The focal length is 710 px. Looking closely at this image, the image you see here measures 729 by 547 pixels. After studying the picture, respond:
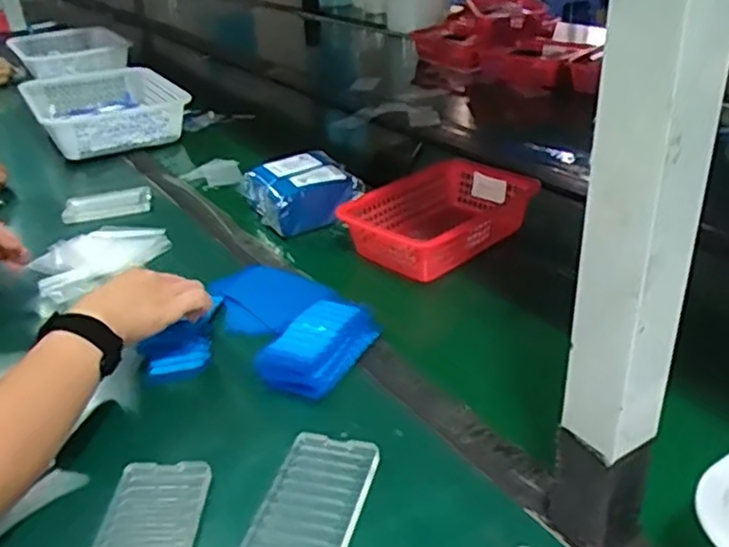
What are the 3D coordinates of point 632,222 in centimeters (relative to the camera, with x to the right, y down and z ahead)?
(13.3, -2.5, 35.6)

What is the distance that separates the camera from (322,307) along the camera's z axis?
0.712 meters

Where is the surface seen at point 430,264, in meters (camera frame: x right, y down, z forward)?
(0.074, -0.011, 0.792)

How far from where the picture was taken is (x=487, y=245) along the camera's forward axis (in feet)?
2.834

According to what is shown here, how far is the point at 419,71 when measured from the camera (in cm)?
175.5

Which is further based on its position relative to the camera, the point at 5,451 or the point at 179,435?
the point at 179,435

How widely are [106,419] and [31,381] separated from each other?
0.162 metres

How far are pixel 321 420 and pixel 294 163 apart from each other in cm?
49.4

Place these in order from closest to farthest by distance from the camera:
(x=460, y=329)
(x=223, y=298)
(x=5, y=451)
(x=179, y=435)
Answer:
(x=5, y=451)
(x=179, y=435)
(x=223, y=298)
(x=460, y=329)

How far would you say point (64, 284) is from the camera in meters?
0.842

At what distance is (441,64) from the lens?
1.642 meters

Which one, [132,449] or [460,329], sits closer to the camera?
[132,449]

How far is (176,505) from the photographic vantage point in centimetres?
52.2

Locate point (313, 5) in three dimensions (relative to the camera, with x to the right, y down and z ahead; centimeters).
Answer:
(-17.7, -92.7, 242.3)

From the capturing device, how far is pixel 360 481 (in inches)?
20.89

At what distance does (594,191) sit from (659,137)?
0.050 m

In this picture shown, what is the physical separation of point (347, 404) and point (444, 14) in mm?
1605

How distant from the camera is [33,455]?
520 mm

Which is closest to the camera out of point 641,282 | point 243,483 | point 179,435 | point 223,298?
point 641,282

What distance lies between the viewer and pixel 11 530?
525mm

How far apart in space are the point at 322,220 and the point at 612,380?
23.64 inches

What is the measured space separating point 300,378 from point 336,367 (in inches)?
1.53

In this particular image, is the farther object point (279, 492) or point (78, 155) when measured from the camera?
point (78, 155)
